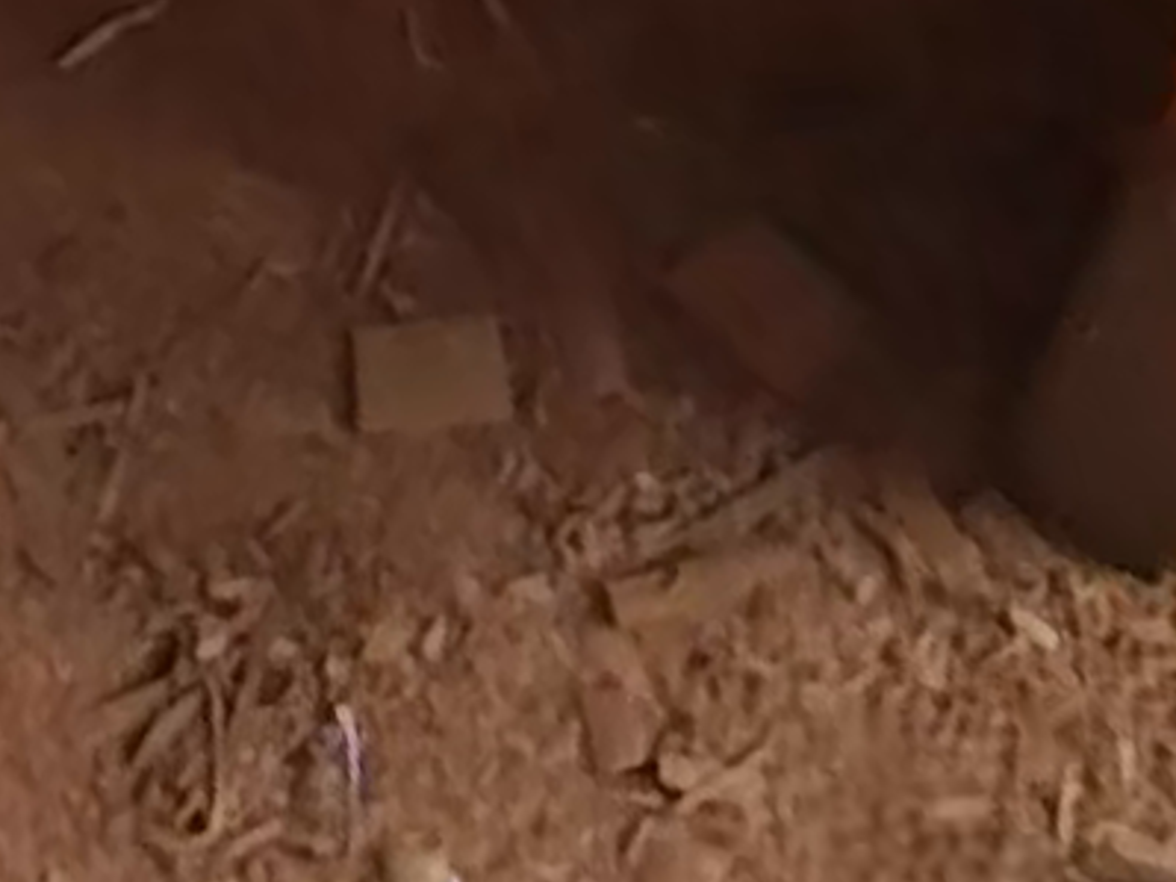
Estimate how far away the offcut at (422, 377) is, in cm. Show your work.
Opposite edges: (350, 377), (512, 377)
Physical span ≈ 5.2 cm
Apparent span = 512 - 350 = 162 px
Focal length ≈ 2310 px
Depth = focal length * physical span / apparent span = 2310 * 5.2 / 162 = 74.1 cm
